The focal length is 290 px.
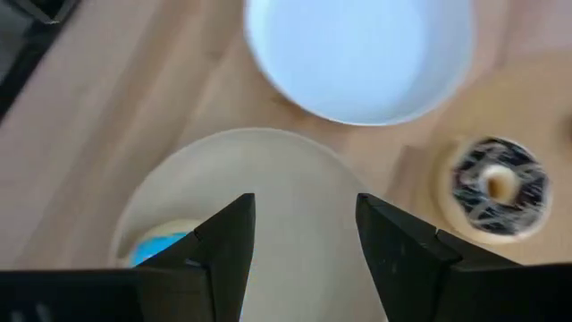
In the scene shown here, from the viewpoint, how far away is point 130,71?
25.4 cm

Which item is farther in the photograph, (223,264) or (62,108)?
(62,108)

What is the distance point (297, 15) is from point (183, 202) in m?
0.193

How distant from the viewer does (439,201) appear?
0.234m

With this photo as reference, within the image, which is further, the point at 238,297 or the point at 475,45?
the point at 475,45

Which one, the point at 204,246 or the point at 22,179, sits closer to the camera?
the point at 204,246

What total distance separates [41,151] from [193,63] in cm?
14.5

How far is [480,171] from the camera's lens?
21.9 cm

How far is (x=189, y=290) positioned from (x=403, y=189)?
0.752ft

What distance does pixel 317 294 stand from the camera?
0.228 meters

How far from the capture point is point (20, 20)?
256 millimetres

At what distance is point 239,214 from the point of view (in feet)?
0.279

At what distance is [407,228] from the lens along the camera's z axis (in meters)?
0.076

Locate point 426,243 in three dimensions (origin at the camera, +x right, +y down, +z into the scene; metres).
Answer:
(0.033, 0.019, 0.067)

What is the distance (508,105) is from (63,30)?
40.8cm

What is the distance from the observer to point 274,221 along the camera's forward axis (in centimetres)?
23.7

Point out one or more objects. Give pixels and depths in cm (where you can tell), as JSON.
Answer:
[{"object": "chocolate donut", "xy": [496, 187], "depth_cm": 22.1}, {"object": "blue donut", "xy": [161, 246]}]

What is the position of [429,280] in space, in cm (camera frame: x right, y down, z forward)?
(3.2, 2.6, 6.4)
